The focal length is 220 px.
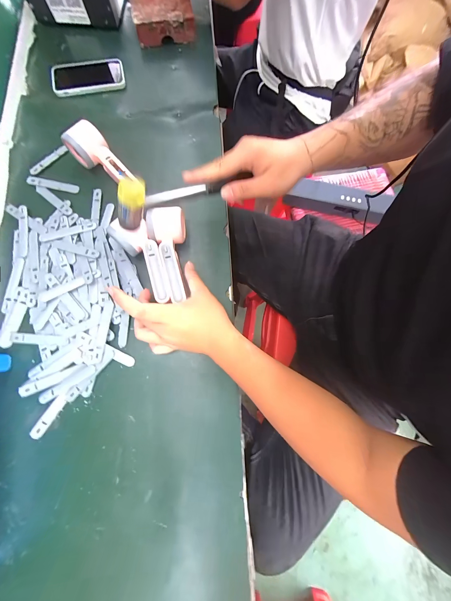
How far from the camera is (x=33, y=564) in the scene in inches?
11.59

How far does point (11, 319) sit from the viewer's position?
0.35 metres

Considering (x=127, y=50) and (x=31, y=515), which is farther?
(x=127, y=50)

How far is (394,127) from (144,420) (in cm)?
53.7

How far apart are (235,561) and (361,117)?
61.3 centimetres

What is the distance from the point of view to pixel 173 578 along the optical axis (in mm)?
293

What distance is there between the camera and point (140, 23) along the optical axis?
0.45 m

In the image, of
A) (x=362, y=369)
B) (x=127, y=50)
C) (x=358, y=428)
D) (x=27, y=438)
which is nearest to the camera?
(x=358, y=428)

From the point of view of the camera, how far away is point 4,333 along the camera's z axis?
1.138 ft

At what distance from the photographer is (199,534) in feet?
0.99

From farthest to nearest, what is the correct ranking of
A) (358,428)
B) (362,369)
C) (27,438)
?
(27,438) → (362,369) → (358,428)

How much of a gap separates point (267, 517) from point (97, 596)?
24.5 cm

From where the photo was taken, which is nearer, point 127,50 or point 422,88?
point 422,88

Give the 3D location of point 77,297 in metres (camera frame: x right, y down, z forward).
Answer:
(-0.241, -0.006, 0.356)

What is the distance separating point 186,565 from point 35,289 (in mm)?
463

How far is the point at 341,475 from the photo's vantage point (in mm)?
239

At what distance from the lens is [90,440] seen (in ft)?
1.06

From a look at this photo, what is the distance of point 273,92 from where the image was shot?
1.973 ft

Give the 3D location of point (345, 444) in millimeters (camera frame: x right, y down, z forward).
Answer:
(134, 160, 243)

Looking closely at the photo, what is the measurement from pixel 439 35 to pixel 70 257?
6.290ft

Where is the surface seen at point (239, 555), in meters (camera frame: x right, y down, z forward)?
(0.019, 0.348, 0.298)

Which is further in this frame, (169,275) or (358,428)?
(169,275)

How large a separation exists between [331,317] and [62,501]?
0.50 metres
